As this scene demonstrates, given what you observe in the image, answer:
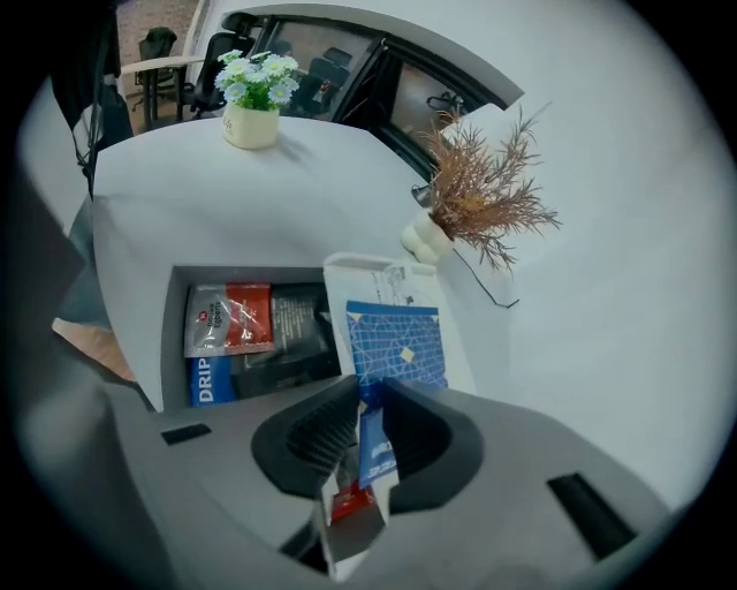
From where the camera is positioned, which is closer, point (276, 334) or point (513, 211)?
point (276, 334)

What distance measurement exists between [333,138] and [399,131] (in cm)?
153.1

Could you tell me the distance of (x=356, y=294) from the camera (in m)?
0.144

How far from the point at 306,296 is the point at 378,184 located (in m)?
0.418

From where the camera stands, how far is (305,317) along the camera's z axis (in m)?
0.143

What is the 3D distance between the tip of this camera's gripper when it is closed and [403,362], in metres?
0.036

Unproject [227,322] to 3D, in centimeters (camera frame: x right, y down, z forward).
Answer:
(-11.0, 2.3, 11.1)

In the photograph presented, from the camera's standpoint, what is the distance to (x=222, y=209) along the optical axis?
175 millimetres

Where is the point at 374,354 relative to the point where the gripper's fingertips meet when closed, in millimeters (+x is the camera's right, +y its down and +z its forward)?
(10, -11, 8)

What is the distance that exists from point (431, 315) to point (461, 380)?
0.079 metres

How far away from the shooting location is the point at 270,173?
243mm

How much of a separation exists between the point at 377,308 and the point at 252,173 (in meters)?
0.305

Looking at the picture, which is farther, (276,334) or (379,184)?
(379,184)

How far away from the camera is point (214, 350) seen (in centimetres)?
10.0

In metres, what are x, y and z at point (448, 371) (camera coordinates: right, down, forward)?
(0.078, 0.079, 0.156)

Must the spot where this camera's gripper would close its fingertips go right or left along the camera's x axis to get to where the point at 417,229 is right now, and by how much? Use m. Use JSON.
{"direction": "right", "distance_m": 0.096}

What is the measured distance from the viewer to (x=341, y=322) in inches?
5.04

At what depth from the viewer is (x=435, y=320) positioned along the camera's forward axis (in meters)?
0.163

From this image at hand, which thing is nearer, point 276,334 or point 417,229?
point 276,334

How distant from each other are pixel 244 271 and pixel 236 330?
0.150 feet

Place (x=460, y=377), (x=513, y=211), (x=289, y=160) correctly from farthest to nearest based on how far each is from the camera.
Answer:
(x=289, y=160) > (x=513, y=211) > (x=460, y=377)

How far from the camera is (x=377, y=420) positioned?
0.371ft

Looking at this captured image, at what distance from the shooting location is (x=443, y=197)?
238 mm

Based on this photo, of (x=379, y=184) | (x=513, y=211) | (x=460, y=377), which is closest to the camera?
(x=460, y=377)

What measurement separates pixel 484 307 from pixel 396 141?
1.755 meters

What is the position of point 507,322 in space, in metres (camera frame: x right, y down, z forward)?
(0.496, 0.106, 0.528)

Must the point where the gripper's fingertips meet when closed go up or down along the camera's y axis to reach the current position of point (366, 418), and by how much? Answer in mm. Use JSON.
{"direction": "down", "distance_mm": 40}
